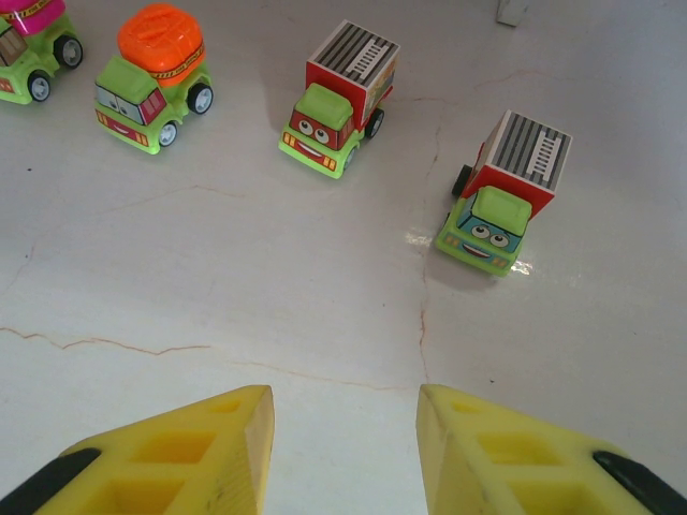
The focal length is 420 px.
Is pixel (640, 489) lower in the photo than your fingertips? yes
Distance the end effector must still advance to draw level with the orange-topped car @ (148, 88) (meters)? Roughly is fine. approx. 0.10 meters
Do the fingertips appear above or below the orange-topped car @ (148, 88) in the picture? below
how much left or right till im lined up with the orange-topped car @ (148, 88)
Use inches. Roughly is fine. left by 3 inches
